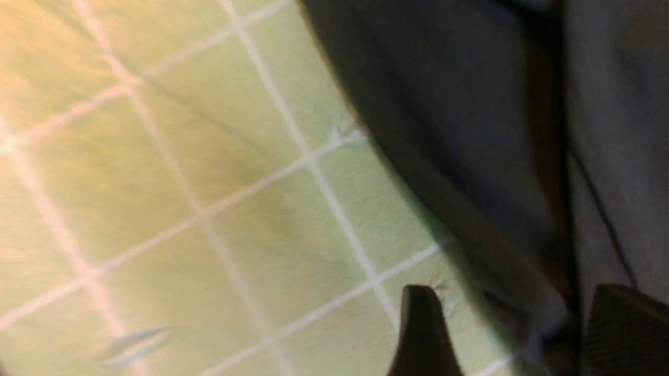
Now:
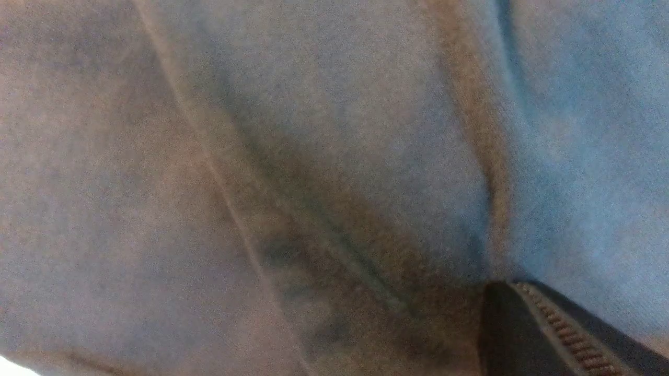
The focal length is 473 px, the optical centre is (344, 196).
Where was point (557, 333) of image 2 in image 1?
on the gripper
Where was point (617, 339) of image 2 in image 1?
on the gripper
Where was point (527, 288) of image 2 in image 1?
on the gripper
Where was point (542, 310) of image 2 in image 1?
on the gripper
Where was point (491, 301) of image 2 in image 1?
on the gripper
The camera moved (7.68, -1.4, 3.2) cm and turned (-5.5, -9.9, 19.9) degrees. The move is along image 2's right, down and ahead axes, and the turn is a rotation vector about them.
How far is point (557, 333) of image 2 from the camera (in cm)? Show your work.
Same point in image 1: it moves with the camera, so can't triangulate
Depth ≈ 8.8 cm
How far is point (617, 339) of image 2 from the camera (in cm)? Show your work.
Same point in image 1: it moves with the camera, so can't triangulate
Depth ≈ 8.6 cm
